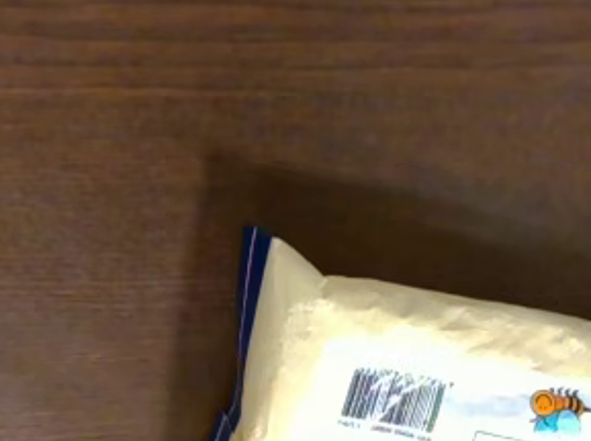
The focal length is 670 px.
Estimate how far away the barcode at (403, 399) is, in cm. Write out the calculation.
True span ≈ 2.5 cm
Endpoints: (348, 390), (438, 406)
Span in pixels = sqrt((438 - 348)^2 + (406 - 390)^2) = 91 px
Distance from the camera = focal length * true span / span in pixels = 670 * 2.5 / 91 = 18.4 cm
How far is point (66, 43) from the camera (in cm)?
17.5
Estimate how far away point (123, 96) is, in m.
0.180
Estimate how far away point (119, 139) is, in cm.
18.4
